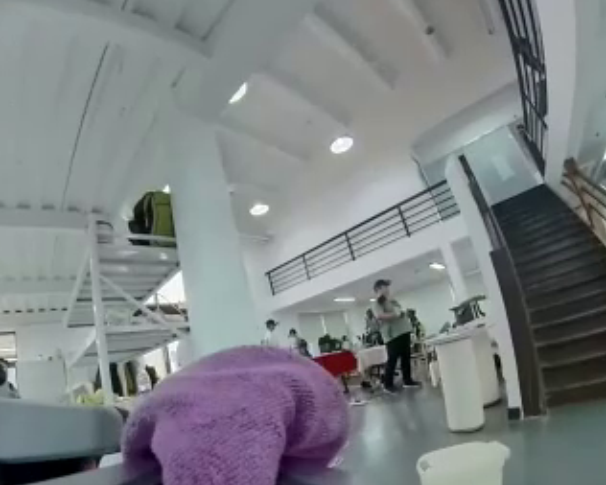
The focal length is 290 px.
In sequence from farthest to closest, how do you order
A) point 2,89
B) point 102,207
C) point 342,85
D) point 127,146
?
point 342,85 > point 102,207 > point 127,146 > point 2,89

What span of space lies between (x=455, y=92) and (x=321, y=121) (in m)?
3.054

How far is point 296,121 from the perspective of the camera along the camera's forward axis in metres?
6.829

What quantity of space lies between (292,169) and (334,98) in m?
2.249

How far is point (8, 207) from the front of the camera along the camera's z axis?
1.779 m

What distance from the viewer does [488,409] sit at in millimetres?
2291

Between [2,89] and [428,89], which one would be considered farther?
[428,89]

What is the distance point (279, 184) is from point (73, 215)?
22.088ft

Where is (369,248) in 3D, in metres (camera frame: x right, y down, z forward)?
(1.627, 0.115, 7.374)

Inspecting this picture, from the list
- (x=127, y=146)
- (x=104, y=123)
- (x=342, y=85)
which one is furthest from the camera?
(x=342, y=85)

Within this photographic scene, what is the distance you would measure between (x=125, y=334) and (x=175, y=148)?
3.493 feet

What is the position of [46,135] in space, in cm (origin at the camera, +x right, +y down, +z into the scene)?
(-163.4, -84.5, 149.1)

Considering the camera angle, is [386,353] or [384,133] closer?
[386,353]

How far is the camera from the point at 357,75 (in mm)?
6298

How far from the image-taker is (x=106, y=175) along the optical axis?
2.066 meters

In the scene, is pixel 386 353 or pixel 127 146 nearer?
pixel 127 146

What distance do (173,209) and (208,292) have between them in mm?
534

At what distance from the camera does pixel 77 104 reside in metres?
1.449

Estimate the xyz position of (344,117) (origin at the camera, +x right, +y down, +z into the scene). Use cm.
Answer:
(106.0, -303.2, 727.2)

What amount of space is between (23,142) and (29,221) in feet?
2.775

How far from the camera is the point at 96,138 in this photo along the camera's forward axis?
5.711 ft

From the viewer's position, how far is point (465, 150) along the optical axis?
774.9cm

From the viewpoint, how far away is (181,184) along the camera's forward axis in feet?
4.775
